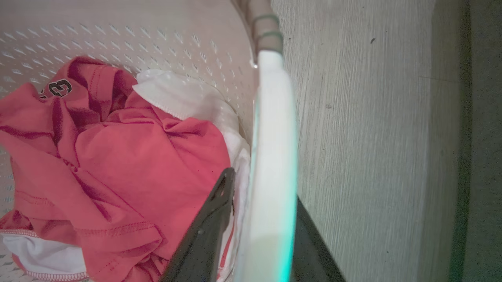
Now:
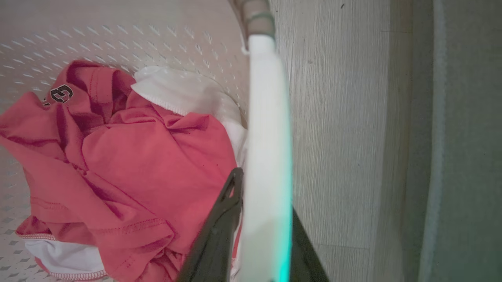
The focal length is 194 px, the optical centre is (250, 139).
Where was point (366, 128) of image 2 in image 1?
[399, 202]
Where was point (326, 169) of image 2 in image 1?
[343, 255]
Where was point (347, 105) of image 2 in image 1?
[375, 168]
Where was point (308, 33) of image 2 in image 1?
[328, 69]
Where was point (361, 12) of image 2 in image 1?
[395, 50]
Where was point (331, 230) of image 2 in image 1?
out of view
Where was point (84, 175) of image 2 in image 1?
moved
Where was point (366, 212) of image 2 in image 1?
out of view
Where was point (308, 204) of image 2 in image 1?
out of view
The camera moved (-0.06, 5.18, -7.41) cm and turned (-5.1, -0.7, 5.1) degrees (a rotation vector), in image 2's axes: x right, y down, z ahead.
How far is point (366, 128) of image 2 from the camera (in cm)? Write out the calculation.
Match in image 1: (399, 202)
Lens distortion: small
Without the rotation = (399, 202) rotated by (5.1, 0.7, -5.1) degrees = (404, 171)
Shift in y = 171 - 128 = 43 px
Pixels from centre = 171 - 139 = 32 px
Depth = (focal length * move down - pixels from centre * move ahead) / shift = (194 * 5.18 - 32 * (-7.41)) / 43 = (1004.92 - (-237.12)) / 43 = 1242.04 / 43 = 28.9 cm
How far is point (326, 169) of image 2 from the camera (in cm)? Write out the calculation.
Match in image 1: (343, 255)
Lens distortion: small
Without the rotation = (343, 255) rotated by (5.1, 0.7, -5.1) degrees = (350, 225)
Shift in y = 225 - 169 = 56 px
Pixels from centre = 225 - 139 = 86 px
Depth = (focal length * move down - pixels from centre * move ahead) / shift = (194 * 5.18 - 86 * (-7.41)) / 56 = (1004.92 - (-637.26)) / 56 = 1642.18 / 56 = 29.3 cm
